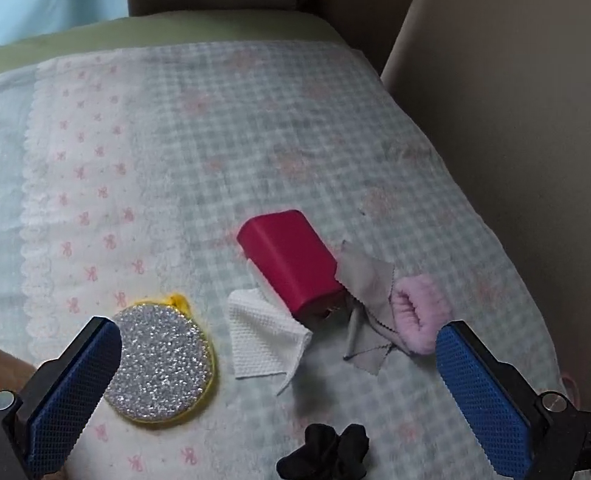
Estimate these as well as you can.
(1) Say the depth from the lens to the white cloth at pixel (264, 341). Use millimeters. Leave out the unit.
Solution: 328
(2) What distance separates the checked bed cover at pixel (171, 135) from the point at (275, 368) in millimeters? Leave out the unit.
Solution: 294
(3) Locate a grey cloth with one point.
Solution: (365, 305)
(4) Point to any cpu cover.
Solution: cpu cover not visible
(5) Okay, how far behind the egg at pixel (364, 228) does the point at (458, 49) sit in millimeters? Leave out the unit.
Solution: no egg visible
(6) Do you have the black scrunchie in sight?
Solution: yes
